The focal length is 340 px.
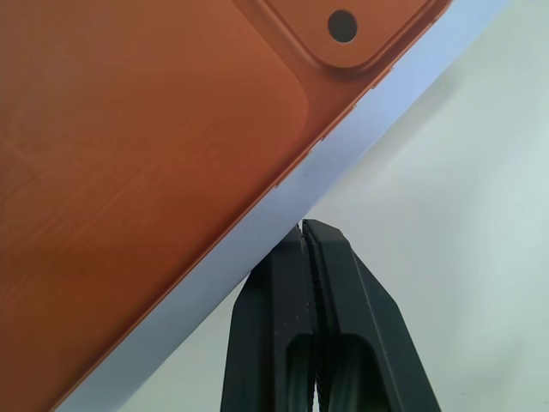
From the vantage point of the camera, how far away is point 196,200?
0.081 m

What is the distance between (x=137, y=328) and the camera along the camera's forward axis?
70mm

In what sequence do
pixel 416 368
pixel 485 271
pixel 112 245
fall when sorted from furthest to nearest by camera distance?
1. pixel 485 271
2. pixel 112 245
3. pixel 416 368

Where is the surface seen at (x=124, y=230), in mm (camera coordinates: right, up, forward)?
(-34, -6, 79)

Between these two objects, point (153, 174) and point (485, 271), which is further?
point (485, 271)

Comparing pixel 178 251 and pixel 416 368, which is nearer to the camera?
pixel 416 368

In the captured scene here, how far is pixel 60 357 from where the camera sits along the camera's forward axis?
0.253ft

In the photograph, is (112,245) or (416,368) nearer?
(416,368)

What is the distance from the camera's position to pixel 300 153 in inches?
3.31

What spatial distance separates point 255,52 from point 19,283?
0.077 meters

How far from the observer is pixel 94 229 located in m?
0.079

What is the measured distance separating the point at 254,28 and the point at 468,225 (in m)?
0.108

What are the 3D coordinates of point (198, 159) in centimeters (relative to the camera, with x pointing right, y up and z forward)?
(-1.7, 1.1, 8.1)

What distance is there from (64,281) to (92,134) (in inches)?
1.37

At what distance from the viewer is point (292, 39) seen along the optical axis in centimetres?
8.2

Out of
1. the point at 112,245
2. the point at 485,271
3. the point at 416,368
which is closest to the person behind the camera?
the point at 416,368

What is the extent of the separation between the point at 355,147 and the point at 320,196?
1.4 cm

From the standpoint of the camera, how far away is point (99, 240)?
79 millimetres

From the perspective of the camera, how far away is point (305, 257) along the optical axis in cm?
7.7

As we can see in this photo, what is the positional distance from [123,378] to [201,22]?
8.2 cm

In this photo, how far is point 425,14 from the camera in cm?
8.0

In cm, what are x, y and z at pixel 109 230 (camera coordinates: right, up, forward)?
(-3.8, -0.6, 7.9)
